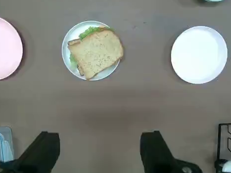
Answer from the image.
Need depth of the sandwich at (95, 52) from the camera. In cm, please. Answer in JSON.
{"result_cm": 55.1}
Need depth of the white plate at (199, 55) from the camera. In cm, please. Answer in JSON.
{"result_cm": 62.1}
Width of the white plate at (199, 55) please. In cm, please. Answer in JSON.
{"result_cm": 18.4}
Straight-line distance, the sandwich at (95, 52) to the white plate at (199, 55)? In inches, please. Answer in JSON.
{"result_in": 13.3}
